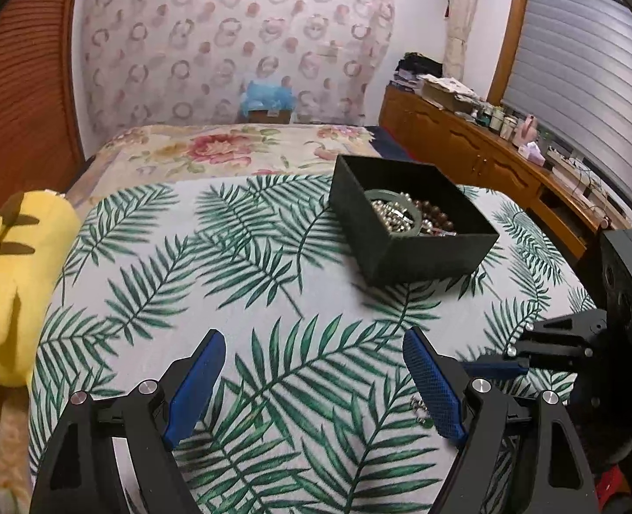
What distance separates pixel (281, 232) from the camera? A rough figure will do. The estimated depth of pixel (281, 232) from the camera is 0.25 m.
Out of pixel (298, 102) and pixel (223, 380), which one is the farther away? Between pixel (298, 102) and pixel (223, 380), the greater distance from the camera belongs to pixel (298, 102).
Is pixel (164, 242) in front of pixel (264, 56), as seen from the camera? yes
